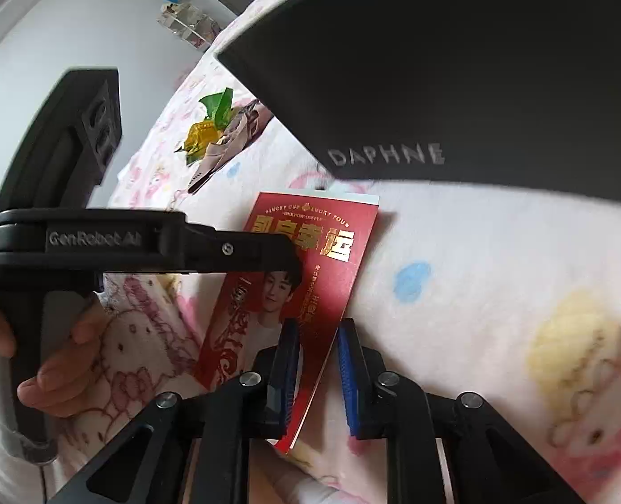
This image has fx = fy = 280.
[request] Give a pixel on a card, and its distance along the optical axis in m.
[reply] (302, 288), 0.13 m
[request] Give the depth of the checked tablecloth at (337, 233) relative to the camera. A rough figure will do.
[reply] I can't tell, because I don't see any checked tablecloth.
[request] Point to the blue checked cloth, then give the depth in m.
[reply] I can't spot any blue checked cloth.
